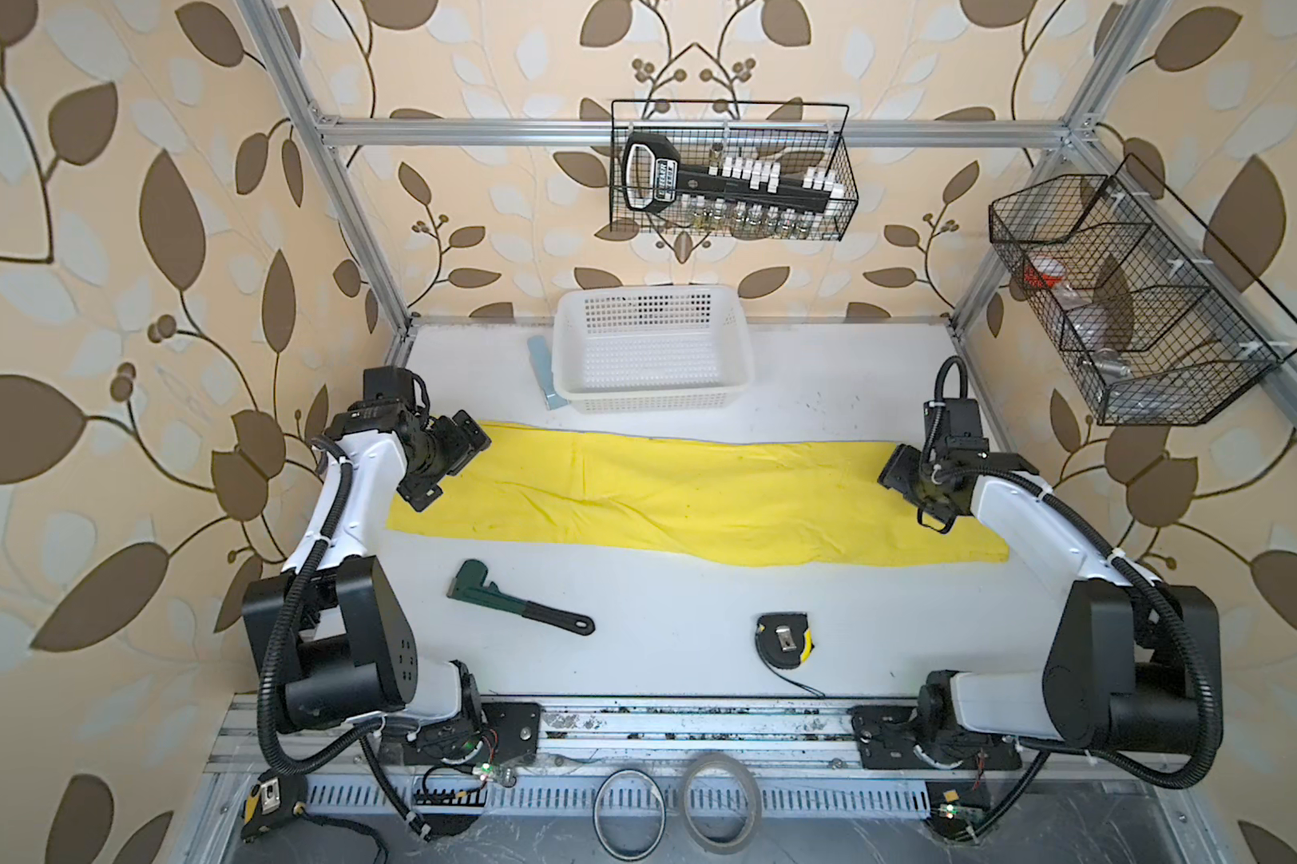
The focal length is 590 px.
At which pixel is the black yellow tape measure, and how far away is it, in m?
(785, 641), 0.803 m
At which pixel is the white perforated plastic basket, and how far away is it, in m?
(613, 348), 1.190 m
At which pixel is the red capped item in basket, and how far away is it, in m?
(1044, 271), 0.821 m
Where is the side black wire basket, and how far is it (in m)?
(1118, 275), 0.817 m
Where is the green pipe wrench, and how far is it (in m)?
(472, 583), 0.867 m
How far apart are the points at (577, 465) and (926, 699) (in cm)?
59.0
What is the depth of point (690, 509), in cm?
93.7
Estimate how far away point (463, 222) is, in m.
1.09
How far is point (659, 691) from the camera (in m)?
0.79
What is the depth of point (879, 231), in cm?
110.1
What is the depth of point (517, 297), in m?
1.22
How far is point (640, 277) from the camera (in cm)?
118.6
